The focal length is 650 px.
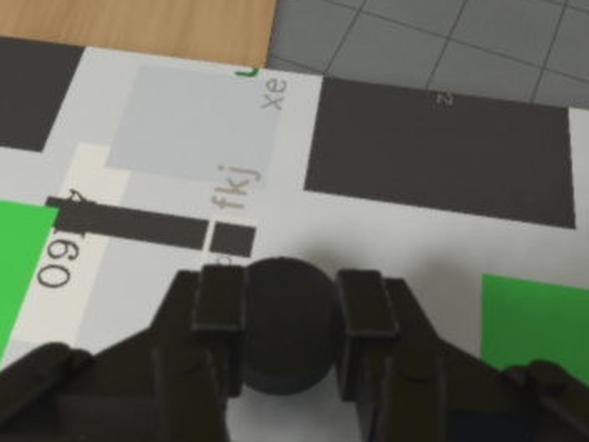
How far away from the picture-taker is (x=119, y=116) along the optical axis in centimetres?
14.3

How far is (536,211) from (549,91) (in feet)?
0.167

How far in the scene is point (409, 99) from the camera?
0.148 metres

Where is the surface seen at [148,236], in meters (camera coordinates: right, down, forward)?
(-0.029, 0.003, 0.128)

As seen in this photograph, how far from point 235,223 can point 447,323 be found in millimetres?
45

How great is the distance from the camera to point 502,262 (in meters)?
0.128

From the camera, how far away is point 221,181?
0.444 ft

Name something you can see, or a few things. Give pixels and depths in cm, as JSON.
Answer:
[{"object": "book", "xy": [243, 173], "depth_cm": 13.6}, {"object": "cap", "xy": [286, 325], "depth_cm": 10.7}]

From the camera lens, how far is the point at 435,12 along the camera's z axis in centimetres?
18.5

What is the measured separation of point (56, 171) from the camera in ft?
0.442

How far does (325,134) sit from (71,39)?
0.258ft

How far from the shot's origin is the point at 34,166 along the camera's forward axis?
13.5 cm

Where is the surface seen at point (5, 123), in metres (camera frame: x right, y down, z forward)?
(-0.064, -0.022, 0.141)

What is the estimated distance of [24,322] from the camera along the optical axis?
0.385 ft
